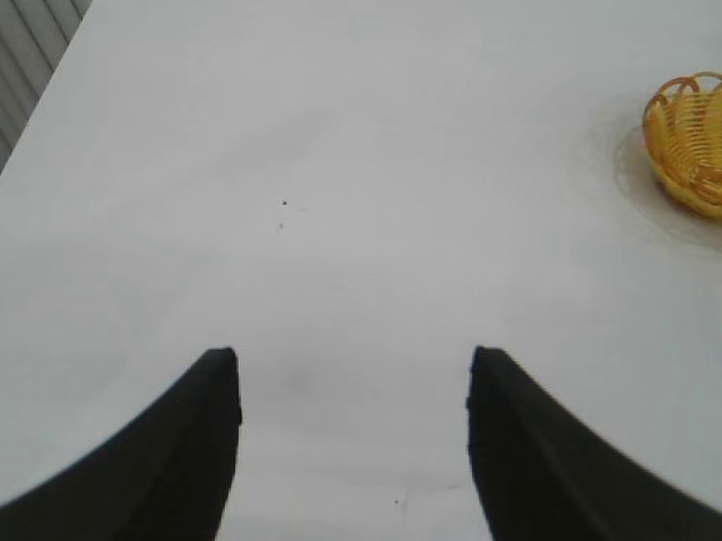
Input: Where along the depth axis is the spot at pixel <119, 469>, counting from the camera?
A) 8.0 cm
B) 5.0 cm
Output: A
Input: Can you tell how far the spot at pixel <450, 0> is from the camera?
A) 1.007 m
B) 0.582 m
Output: B
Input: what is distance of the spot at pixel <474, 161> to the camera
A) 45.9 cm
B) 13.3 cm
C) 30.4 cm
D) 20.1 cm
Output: A
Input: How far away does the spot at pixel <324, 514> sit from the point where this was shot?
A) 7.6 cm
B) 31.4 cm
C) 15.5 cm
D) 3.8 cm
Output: B
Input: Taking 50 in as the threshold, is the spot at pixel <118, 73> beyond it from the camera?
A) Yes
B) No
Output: B
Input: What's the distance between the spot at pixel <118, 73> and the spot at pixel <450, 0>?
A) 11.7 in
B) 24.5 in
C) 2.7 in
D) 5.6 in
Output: A
